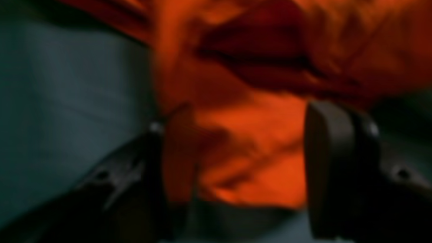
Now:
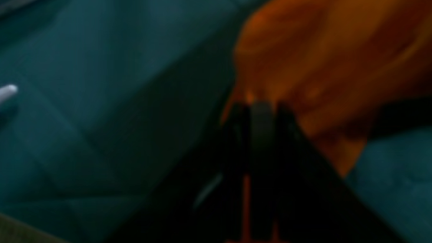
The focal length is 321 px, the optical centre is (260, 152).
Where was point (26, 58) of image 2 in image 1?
out of view
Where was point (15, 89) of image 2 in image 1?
out of view
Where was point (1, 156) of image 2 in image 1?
out of view
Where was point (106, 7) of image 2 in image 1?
out of view
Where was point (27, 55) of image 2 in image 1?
out of view
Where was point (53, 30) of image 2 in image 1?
out of view
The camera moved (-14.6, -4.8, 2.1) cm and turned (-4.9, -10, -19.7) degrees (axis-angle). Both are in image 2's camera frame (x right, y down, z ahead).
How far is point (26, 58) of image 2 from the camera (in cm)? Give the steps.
Same point in image 1: out of view, so can't triangulate
Depth by eye ≈ 20.8 cm
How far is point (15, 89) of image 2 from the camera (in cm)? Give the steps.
Same point in image 1: out of view, so can't triangulate
Depth by eye ≈ 19.5 cm
